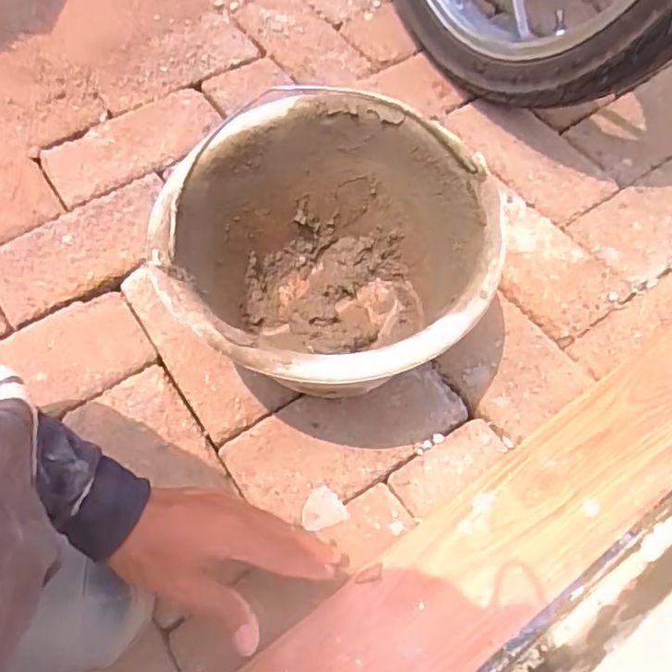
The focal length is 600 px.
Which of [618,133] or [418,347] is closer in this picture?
[418,347]

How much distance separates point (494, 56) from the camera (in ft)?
2.20

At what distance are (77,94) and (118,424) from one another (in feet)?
1.45

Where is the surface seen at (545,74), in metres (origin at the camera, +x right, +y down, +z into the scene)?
(0.214, -0.268, 0.613)

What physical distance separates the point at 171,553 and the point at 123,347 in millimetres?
258

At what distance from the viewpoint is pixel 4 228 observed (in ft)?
2.09

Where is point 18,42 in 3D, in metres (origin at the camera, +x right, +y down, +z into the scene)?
(-0.411, -0.380, 0.778)

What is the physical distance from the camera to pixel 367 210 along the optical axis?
572 millimetres

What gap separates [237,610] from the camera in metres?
0.38

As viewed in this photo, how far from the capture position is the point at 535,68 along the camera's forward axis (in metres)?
0.63

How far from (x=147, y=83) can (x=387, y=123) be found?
15.40 inches

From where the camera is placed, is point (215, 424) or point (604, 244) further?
point (604, 244)

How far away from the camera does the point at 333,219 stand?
58.4cm

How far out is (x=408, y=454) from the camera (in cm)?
52.4

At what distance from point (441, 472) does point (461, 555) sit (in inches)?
2.82

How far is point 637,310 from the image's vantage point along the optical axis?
58.7 cm

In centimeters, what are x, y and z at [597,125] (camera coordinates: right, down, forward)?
(31.3, -25.1, 71.6)

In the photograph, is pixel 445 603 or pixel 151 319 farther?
pixel 151 319

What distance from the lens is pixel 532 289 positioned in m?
0.60

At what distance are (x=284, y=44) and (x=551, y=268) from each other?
457 mm

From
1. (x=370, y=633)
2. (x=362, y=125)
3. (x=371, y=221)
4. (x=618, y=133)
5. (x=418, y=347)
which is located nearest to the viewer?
(x=418, y=347)

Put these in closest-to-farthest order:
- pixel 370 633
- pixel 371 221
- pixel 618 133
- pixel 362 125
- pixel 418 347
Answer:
pixel 418 347 < pixel 370 633 < pixel 362 125 < pixel 371 221 < pixel 618 133

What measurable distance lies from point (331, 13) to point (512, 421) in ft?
2.00
